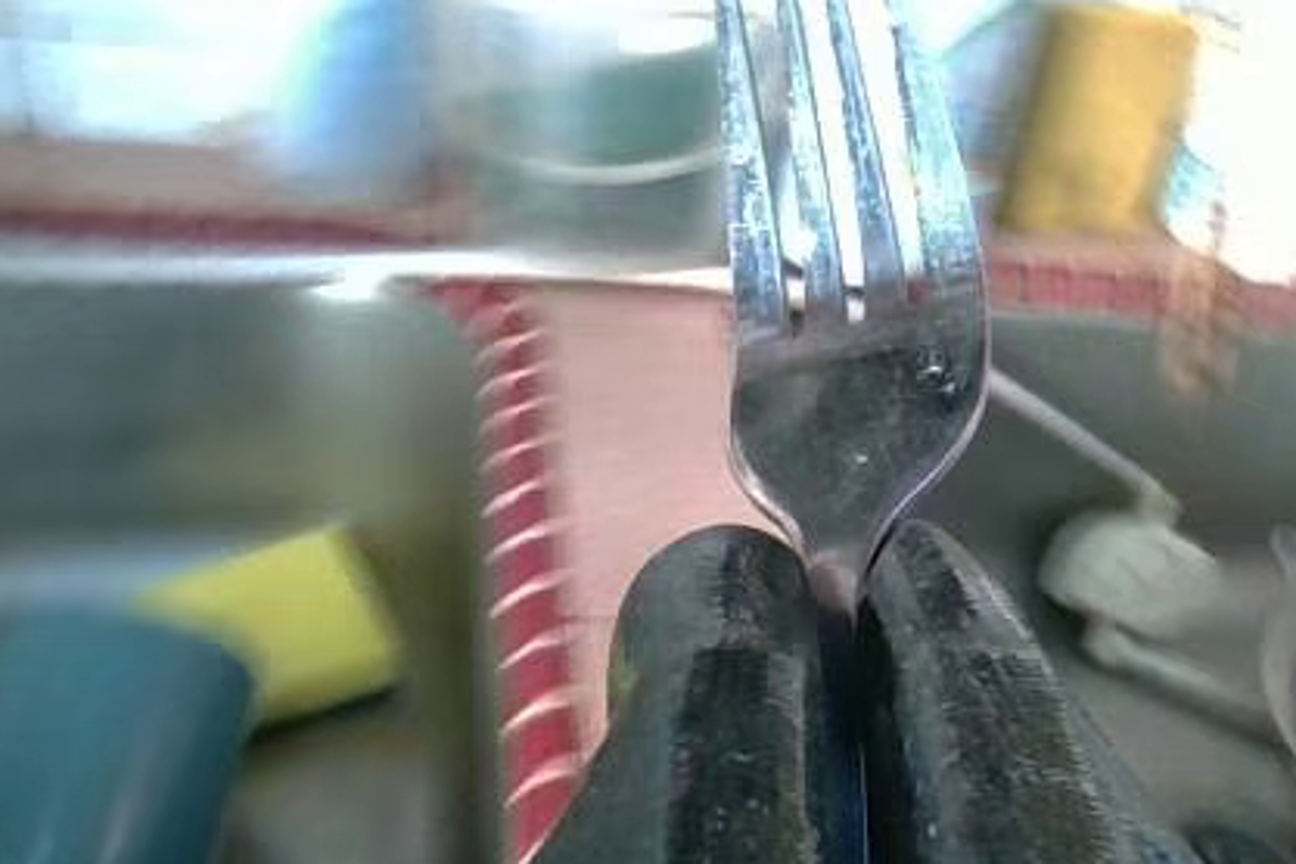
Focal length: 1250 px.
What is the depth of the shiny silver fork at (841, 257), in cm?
12.0
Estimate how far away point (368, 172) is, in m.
0.44
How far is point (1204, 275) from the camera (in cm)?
52.1
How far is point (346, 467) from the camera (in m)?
0.47
